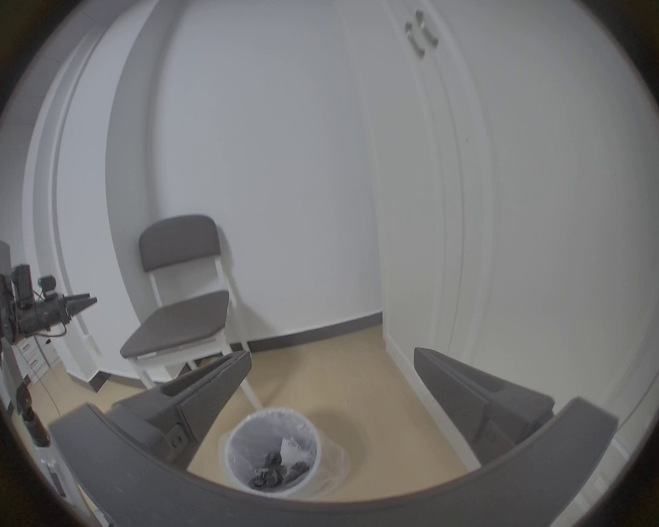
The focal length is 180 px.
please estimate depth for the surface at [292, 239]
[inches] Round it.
It's about 33 inches away.
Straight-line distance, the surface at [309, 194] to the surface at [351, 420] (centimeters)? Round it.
Roughly 95 centimeters.
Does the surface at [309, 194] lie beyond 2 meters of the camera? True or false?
false
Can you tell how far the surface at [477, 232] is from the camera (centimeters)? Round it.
Maybe 25 centimeters.
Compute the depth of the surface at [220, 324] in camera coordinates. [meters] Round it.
Close to 0.46 meters.
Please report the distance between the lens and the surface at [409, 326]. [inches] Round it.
22 inches, roughly.
